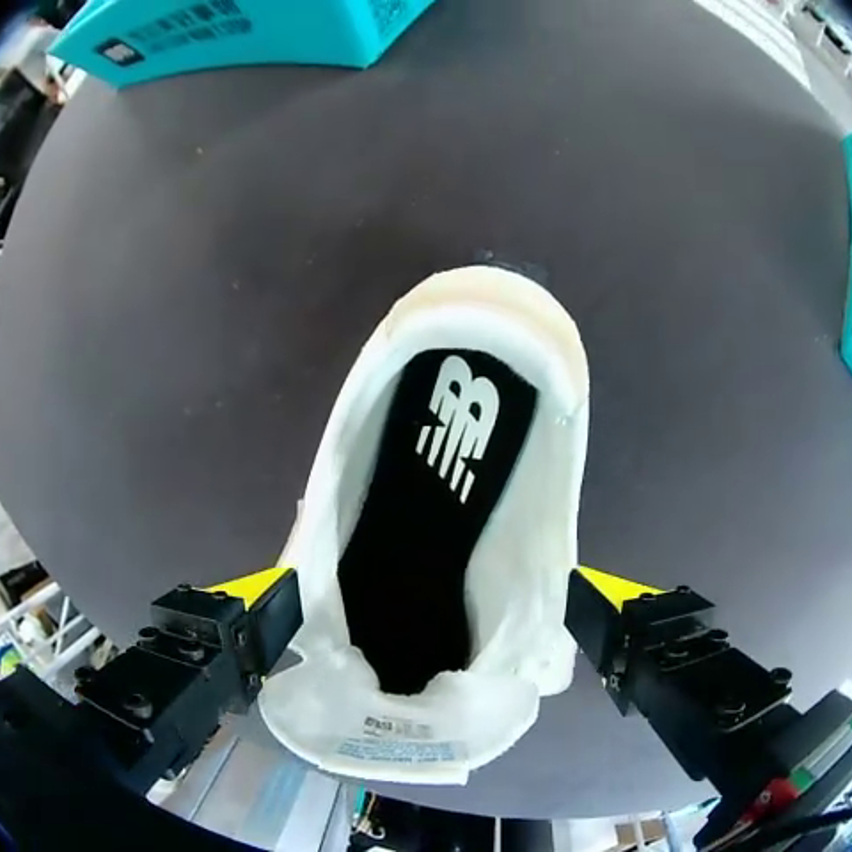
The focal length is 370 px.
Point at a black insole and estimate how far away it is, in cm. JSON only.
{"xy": [448, 448], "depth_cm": 16.0}
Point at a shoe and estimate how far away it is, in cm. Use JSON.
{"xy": [432, 549], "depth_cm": 17.0}
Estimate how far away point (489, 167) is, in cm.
16.7
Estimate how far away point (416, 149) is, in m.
0.17
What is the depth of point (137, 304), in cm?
20.0
